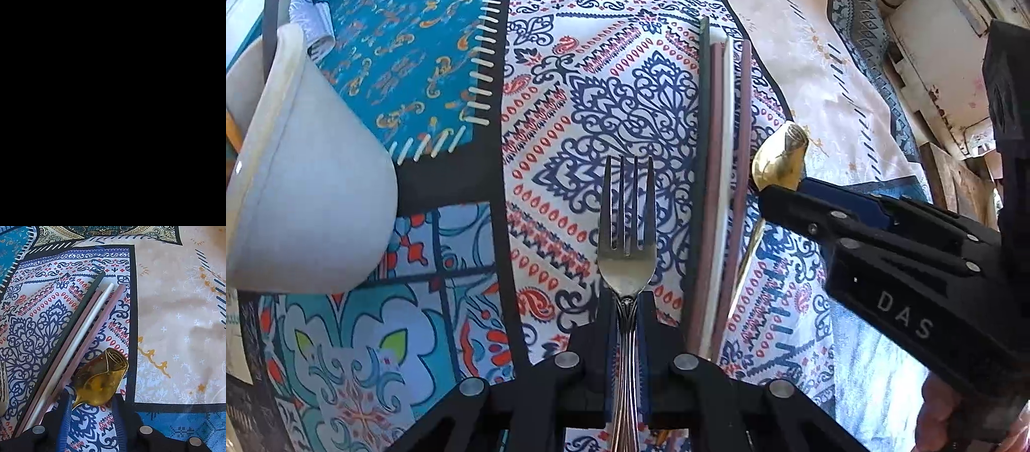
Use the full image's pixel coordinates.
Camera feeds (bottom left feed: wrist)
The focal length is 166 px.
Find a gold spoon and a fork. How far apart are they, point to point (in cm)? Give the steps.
Gold spoon: at (103, 379), depth ≈ 11.3 cm
Fork: at (0, 385), depth ≈ 15.0 cm
Difference in the image plane ≈ 10.2 cm
Depth difference = 15.0 - 11.3 = 3.7 cm
Distance = sqrt(difference in the image plane^2 + depth difference^2) = sqrt(10.2^2 + 3.7^2) = 10.9 cm
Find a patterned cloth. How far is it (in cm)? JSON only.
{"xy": [188, 320], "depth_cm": 13.4}
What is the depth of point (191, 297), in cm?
14.1
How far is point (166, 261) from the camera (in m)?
0.16
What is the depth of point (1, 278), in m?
0.21
